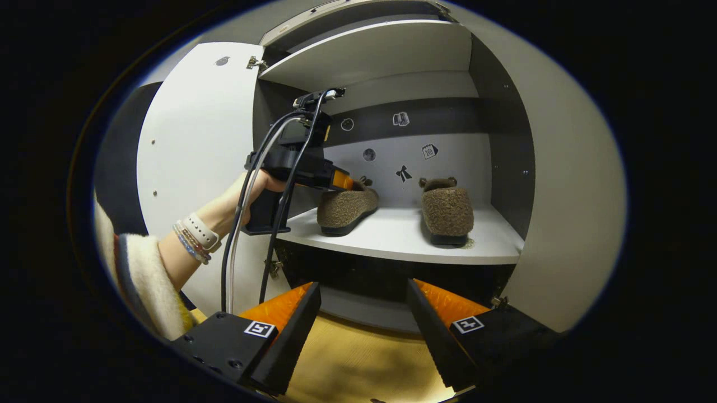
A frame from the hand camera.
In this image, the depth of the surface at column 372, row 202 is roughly 40 centimetres.
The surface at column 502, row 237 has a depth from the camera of 21 centimetres.
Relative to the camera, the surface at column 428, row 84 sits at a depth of 35 centimetres.
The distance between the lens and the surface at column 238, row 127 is 28 centimetres.
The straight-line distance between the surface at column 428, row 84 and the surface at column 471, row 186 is 34 centimetres.
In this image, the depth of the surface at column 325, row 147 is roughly 55 centimetres.
